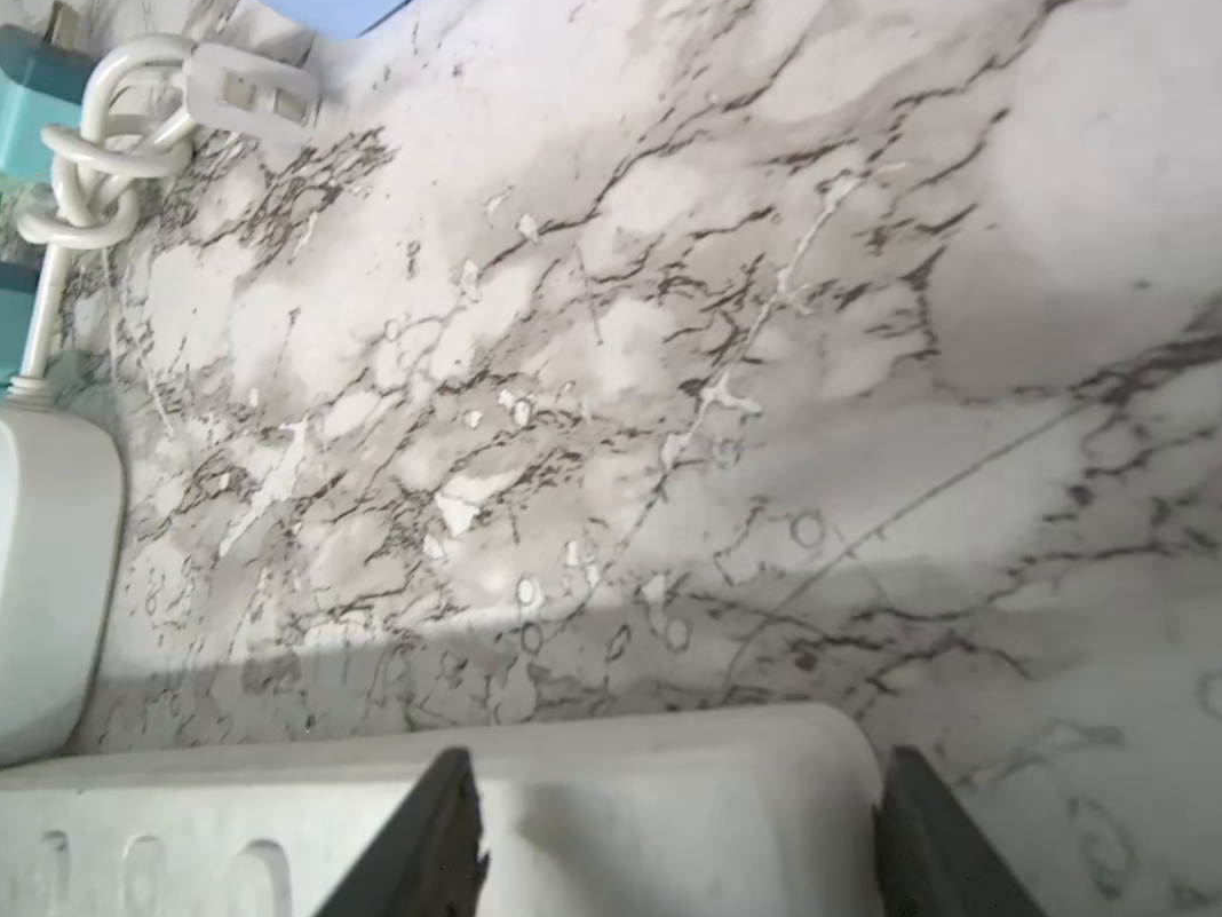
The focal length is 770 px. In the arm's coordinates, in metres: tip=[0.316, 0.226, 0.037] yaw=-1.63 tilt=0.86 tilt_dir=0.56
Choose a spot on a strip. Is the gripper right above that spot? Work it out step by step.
Strip: pixel (660, 806)
Going straight down, the gripper lands at: (690, 804)
Gap right in the picture ≈ 0.002 m
Gap up in the picture ≈ 0.002 m
Picture right, in the arm's axes = (cos(yaw), sin(yaw)) = (cos(-1.63), sin(-1.63)) = (-0.059, -0.998)
Picture up, in the arm's axes = (-sin(yaw), cos(yaw)) = (0.998, -0.059)
Move = gap right × picture right + gap up × picture up = 0.002 × (-0.059, -0.998) + 0.002 × (0.998, -0.059) = (0.002, -0.002) m
New position = tip + move = (0.316, 0.226) + (0.002, -0.002) = (0.318, 0.224) m
Length of the move = √(0.002² + (-0.002)²) = 0.003 m
Lined up (within 0.02 m)? 0.003 < 0.02, so yes
